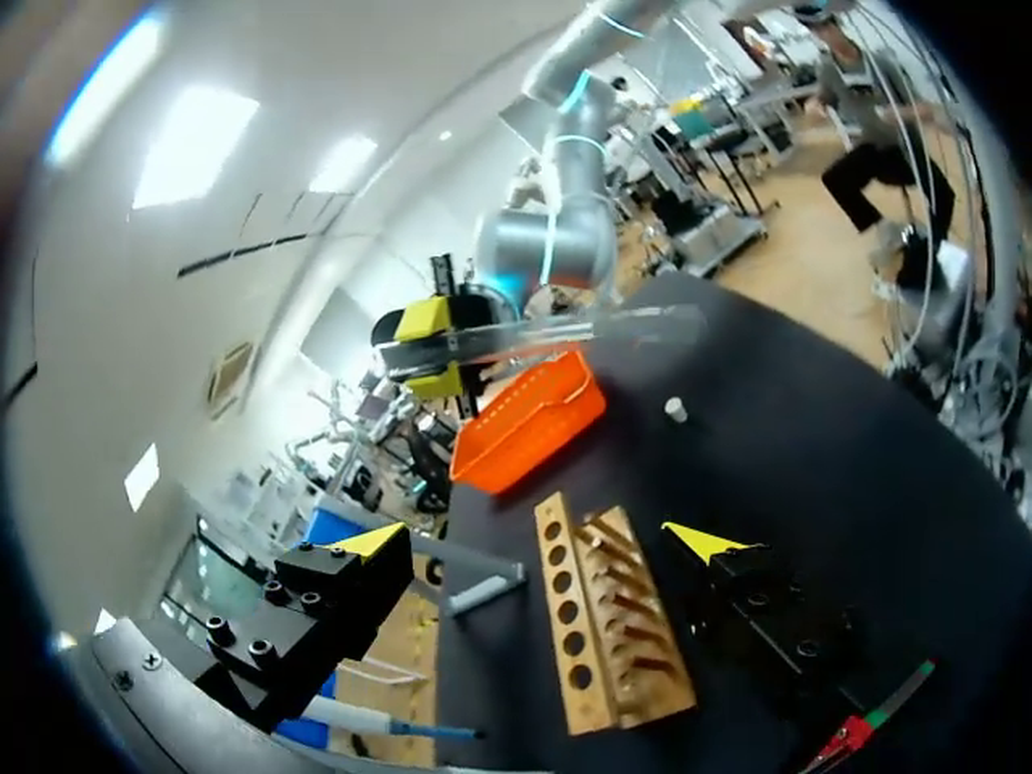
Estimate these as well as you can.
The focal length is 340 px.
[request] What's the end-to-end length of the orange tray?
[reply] roughly 31.5 centimetres
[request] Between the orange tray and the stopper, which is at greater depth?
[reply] the orange tray
